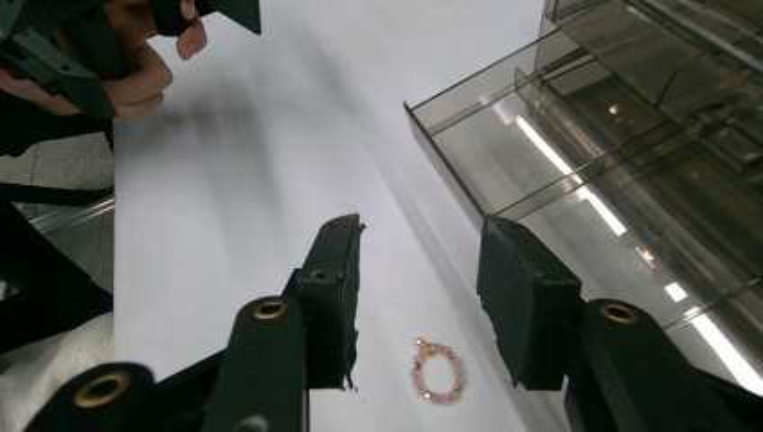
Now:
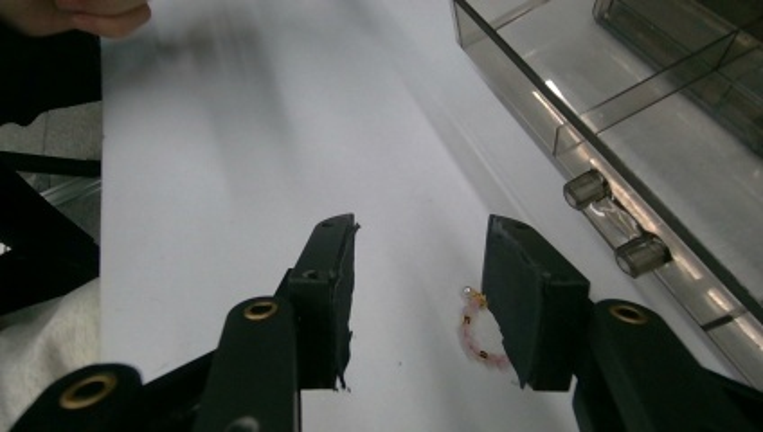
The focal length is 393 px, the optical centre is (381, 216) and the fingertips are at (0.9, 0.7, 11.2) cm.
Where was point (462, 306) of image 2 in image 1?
[414, 354]
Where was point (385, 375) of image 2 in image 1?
[353, 411]
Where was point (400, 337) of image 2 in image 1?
[365, 379]
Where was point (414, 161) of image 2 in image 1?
[380, 230]
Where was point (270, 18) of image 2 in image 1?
[264, 96]
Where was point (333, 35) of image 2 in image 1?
[317, 113]
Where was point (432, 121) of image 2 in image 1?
[396, 196]
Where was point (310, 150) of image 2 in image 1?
[295, 216]
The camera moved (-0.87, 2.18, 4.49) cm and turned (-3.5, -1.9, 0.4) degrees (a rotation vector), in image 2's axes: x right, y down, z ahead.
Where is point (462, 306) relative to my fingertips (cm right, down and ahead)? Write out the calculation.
In image 1: (414, 354)
Lens distortion: small
With the camera's turn undone = (414, 354) rotated by (3.5, 1.9, -0.4) degrees = (427, 328)
Parallax in x = 427 - 462 = -35 px
Pixels from centre = 427 - 381 = 46 px
Depth = (focal length * move right - pixels from centre * move ahead) / parallax = (393 * (-0.87) - 46 * 4.49) / (-35) = (-341.91 - 206.54) / (-35) = -548.45 / (-35) = 15.7 cm
Right of the camera = (x - centre x) * depth / focal length = (462 - 381) * 15.7 / 393 = 3.2 cm
Down from the camera = (y - centre y) * depth / focal length = (306 - 216) * 15.7 / 393 = 3.6 cm
Offset = (right, down, depth) - fingertips = (3.2, 3.6, 15.7) - (0.9, 0.7, 11.2) = (2.3, 2.9, 4.5) cm
Between the fingers? no
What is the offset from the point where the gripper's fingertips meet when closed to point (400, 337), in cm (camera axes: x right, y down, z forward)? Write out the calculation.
In image 1: (365, 379)
Lens distortion: small
With the camera's turn undone = (365, 379) rotated by (3.5, 1.9, -0.4) degrees = (379, 351)
Parallax in x = 379 - 400 = -21 px
Pixels from centre = 379 - 381 = -2 px
Depth = (focal length * move right - pixels from centre * move ahead) / parallax = (393 * (-0.87) - (-2) * 4.49) / (-21) = (-341.91 - (-8.98)) / (-21) = -332.93 / (-21) = 15.9 cm
Right of the camera = (x - centre x) * depth / focal length = (400 - 381) * 15.9 / 393 = 0.8 cm
Down from the camera = (y - centre y) * depth / focal length = (337 - 216) * 15.9 / 393 = 4.9 cm
Offset = (right, down, depth) - fingertips = (0.8, 4.9, 15.9) - (0.9, 0.7, 11.2) = (-0.1, 4.2, 4.7) cm
Between the fingers? no
